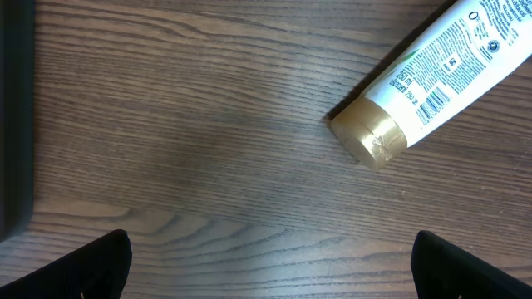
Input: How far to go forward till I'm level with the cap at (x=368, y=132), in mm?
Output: 88 mm from the fingertips.
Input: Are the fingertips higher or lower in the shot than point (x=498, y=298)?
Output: The fingertips are higher in the shot.
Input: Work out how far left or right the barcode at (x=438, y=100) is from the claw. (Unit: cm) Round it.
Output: My estimate is 11 cm right.
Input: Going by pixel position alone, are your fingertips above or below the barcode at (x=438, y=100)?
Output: The fingertips appear below the barcode at (x=438, y=100) in the image.
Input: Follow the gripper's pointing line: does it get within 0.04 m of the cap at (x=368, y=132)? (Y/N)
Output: N
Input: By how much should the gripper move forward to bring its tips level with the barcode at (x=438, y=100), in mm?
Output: Still 97 mm.
